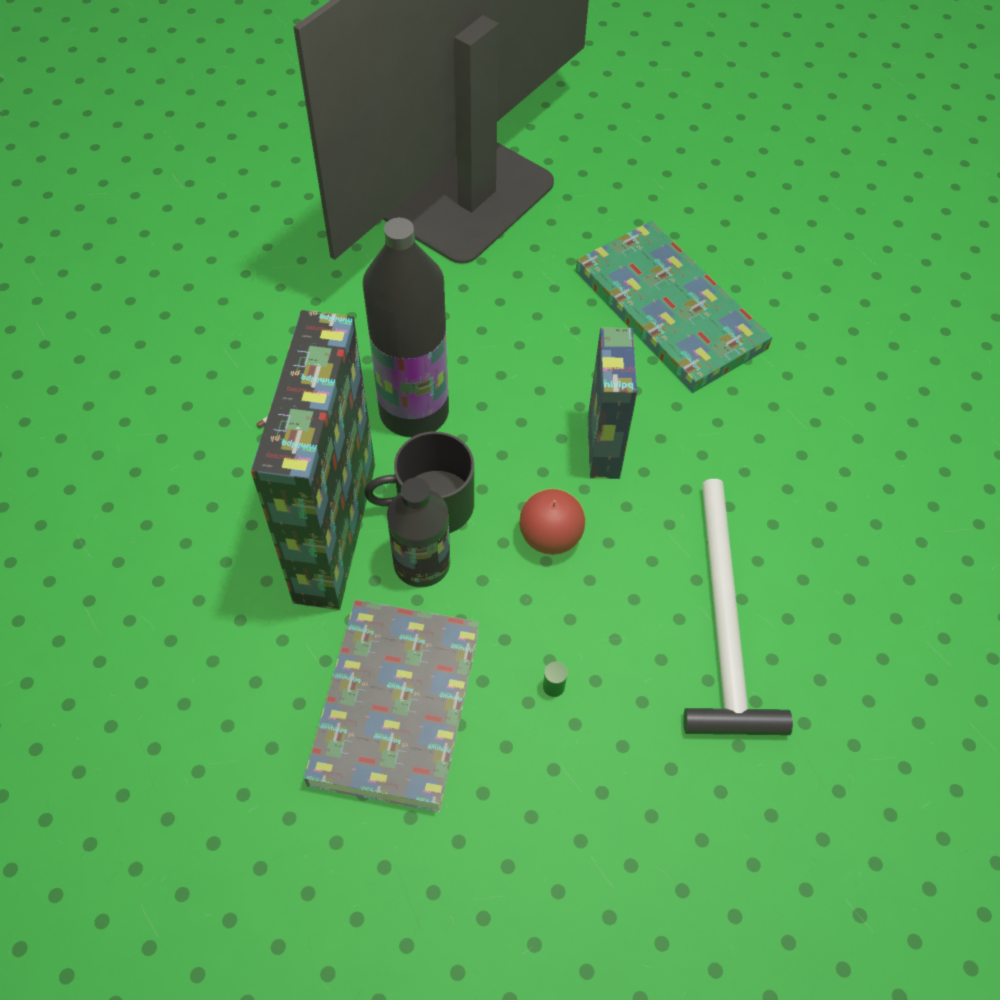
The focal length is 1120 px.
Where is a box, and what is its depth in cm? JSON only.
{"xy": [673, 306], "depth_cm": 146.7}
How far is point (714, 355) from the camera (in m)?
1.426
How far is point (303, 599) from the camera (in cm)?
124.9
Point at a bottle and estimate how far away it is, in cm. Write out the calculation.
Pixel: (407, 333)
Edge pixels: (368, 331), (445, 323)
Size in pixels = √((445 − 368)² + (331 − 323)²) = 77 px
Physical size ≈ 8.5 cm
Distance = focal length × physical size ÷ size in pixels = 1120 × 8.5 ÷ 77 = 123.6 cm
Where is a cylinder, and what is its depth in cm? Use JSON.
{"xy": [555, 679], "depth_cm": 117.8}
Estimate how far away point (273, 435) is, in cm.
104.8
